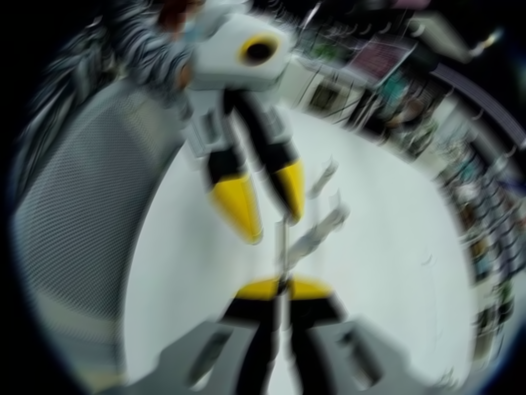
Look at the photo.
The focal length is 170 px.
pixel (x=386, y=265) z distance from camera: 10.0 in
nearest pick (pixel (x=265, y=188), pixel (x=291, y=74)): Pixel (x=265, y=188)
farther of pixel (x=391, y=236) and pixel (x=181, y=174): Pixel (x=391, y=236)
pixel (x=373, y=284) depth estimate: 8.9 in
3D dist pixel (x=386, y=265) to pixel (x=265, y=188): 10.1 in
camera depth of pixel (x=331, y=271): 8.7 in
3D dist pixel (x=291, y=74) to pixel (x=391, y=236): 73.2 in
